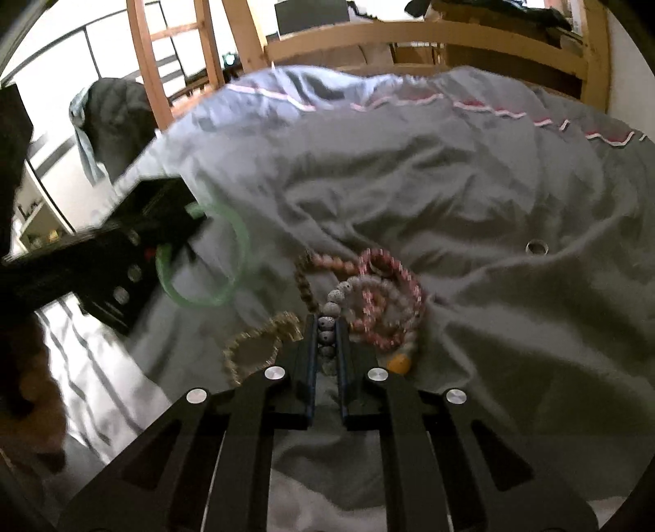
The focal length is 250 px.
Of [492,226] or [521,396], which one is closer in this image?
[521,396]

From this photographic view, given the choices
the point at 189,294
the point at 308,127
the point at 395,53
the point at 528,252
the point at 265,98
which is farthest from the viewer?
the point at 395,53

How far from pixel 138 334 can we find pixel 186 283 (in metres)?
0.08

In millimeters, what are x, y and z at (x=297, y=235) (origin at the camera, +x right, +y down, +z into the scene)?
(-25, -23, 204)

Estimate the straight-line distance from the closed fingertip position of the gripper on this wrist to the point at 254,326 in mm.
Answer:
75

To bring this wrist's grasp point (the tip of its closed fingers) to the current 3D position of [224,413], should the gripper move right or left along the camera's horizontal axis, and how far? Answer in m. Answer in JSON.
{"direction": "left", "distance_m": 0.032}

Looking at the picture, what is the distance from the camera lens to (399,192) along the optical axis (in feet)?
0.69

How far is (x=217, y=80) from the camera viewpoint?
0.64m

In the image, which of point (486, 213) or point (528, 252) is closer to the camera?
point (528, 252)

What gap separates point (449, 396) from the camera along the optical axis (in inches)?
2.50

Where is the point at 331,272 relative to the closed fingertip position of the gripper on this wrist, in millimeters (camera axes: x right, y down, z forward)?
(2, -30, 60)

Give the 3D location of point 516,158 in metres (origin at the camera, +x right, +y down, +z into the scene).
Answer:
(0.200, -0.113, 0.196)

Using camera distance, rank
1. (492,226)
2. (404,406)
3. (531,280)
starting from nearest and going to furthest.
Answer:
1. (404,406)
2. (531,280)
3. (492,226)

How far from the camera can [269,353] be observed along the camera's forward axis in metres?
0.16

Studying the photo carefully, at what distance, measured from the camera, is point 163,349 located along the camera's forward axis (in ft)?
0.59

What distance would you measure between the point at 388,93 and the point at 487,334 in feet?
1.49

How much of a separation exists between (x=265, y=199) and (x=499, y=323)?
0.782ft

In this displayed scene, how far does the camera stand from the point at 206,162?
1.102 feet

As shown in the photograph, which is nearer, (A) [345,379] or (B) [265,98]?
(A) [345,379]

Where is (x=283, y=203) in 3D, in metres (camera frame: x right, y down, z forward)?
(-0.044, -0.061, 0.248)

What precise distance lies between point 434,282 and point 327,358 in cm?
9.8

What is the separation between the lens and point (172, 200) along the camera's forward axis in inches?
9.03

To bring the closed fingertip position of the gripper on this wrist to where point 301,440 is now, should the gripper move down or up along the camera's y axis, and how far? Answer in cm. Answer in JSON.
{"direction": "down", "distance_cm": 6.6}

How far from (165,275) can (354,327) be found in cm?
12.8

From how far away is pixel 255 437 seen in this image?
0.164ft

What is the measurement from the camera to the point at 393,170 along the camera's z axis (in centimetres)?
23.5

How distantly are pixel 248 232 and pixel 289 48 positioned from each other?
0.72 meters
